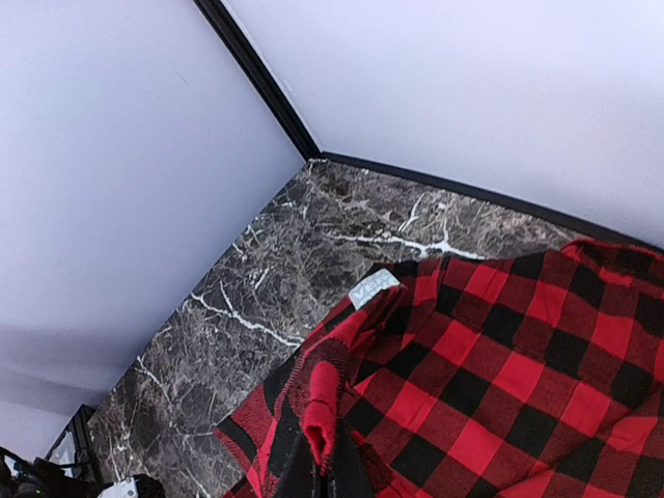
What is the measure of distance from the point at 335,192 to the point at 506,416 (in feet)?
1.402

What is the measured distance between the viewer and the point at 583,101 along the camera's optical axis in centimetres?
25.0

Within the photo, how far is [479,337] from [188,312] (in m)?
0.464

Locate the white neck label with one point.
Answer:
(374, 289)

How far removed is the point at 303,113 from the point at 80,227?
453 mm

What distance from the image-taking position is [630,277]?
264mm

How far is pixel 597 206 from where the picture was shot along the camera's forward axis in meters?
0.325

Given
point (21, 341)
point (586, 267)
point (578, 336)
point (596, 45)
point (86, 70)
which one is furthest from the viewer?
point (21, 341)

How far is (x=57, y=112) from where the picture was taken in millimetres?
408

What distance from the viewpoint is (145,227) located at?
0.567 meters

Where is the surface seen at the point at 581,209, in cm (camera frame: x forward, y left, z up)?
(34.6, -31.0, 4.9)

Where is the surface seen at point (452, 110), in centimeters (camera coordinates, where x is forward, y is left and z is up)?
(39.0, -15.8, 16.9)

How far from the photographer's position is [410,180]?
52.6 cm

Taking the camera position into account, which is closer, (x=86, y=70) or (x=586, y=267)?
(x=586, y=267)

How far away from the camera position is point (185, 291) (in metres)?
0.653

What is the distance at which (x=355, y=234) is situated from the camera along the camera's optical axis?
50.4cm

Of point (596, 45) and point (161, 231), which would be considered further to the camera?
point (161, 231)

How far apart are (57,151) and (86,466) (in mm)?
531
